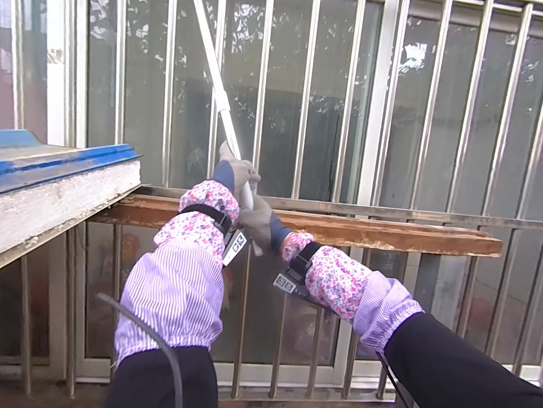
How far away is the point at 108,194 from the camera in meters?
0.485

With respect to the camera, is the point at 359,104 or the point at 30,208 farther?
the point at 359,104

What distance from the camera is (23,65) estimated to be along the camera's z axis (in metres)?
0.619

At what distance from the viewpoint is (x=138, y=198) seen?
0.540 metres

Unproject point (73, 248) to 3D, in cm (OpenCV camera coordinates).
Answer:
(-57.1, 12.9, 66.8)

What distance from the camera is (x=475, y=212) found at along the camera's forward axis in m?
0.785

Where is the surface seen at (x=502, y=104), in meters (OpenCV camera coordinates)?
(0.727, -0.314, 0.730)

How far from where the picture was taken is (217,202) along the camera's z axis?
353mm

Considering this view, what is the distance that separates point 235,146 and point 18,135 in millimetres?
527

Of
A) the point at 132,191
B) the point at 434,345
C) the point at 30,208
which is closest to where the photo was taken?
the point at 434,345

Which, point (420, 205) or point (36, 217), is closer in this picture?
point (36, 217)

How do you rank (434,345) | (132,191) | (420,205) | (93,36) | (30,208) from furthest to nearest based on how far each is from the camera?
(420,205) > (93,36) > (132,191) > (30,208) > (434,345)

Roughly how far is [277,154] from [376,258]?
0.629m

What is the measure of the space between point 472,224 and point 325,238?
0.548 meters

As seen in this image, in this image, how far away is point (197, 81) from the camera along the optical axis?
68.4cm

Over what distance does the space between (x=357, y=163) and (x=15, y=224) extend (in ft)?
2.656

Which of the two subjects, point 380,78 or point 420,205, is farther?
point 420,205

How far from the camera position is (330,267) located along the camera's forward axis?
39.1 cm

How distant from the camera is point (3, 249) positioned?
0.961ft

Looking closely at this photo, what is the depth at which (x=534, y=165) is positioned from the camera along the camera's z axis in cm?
74.0

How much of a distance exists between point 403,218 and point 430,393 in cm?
53.2

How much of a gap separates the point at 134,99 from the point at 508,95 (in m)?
1.167

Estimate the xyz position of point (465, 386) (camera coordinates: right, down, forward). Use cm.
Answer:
(20.8, 19.6, 24.9)
